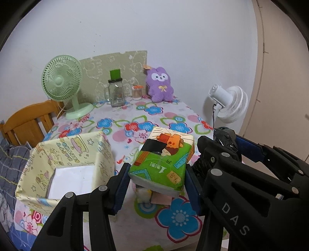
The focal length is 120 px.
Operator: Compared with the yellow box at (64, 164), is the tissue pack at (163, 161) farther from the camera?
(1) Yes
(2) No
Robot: 2
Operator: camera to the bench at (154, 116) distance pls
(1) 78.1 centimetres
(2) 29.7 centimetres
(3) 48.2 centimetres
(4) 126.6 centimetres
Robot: 3
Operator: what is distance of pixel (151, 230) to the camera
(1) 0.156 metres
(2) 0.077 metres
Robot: 1
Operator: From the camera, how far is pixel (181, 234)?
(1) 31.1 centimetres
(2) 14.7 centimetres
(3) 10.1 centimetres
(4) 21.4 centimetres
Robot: 2
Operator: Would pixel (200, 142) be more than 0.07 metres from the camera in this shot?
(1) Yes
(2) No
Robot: 1
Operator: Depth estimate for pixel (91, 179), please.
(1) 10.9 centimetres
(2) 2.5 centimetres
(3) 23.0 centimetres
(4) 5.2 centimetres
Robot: 3
